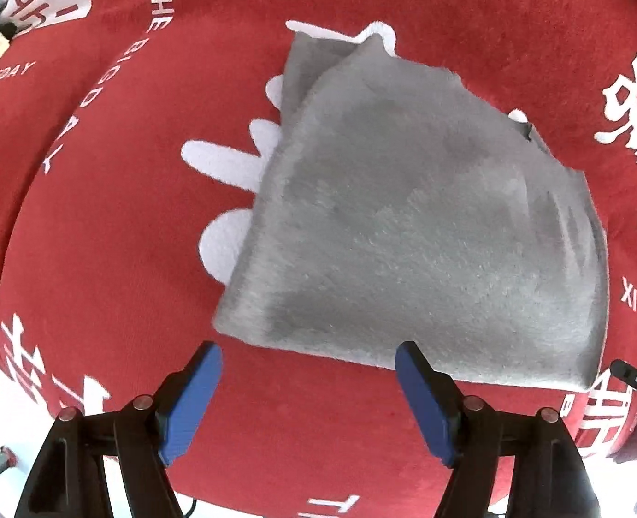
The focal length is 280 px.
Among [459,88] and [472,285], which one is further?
[459,88]

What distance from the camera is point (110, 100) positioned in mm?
186

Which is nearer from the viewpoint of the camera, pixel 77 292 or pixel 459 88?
pixel 77 292

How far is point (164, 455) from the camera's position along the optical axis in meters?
0.054

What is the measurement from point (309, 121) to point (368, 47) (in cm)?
11.4

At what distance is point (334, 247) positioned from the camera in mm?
164

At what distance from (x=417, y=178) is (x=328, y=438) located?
19.1 centimetres

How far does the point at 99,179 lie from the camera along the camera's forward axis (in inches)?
6.72

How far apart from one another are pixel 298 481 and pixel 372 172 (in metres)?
0.230

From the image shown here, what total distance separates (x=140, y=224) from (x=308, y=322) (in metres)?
0.133

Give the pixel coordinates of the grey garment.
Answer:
[421,232]

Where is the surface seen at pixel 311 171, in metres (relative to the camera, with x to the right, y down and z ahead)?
(-0.004, -0.052, 0.163)

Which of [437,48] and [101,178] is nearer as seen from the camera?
[101,178]

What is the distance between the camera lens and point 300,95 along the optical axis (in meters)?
0.189

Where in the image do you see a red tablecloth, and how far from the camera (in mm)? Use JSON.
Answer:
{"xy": [99, 232], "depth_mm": 164}

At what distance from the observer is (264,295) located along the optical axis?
15.5 cm

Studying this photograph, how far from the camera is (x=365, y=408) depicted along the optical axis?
7.24 inches

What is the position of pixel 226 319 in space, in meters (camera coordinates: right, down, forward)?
(-0.052, 0.034, 0.150)

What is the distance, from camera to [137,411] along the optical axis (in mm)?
62
